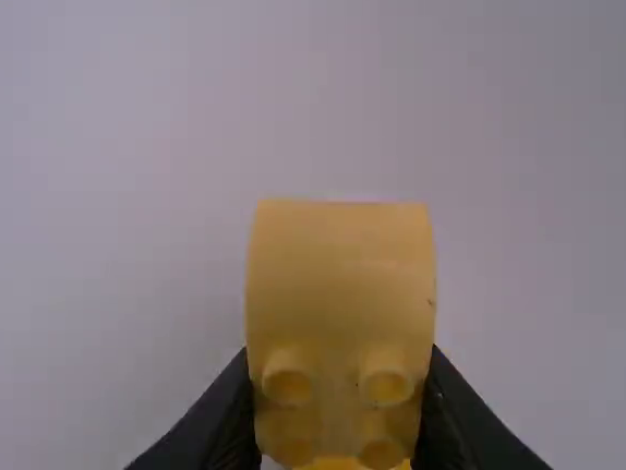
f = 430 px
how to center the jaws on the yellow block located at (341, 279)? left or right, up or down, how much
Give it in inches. 0.0 right / 1.1 up
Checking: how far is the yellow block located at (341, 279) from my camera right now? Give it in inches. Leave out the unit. 3.0
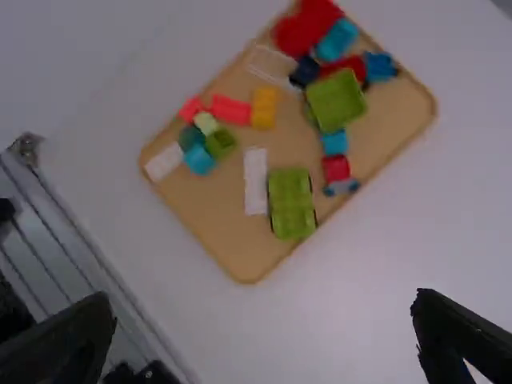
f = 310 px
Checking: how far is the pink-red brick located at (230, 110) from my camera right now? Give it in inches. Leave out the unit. 18.0
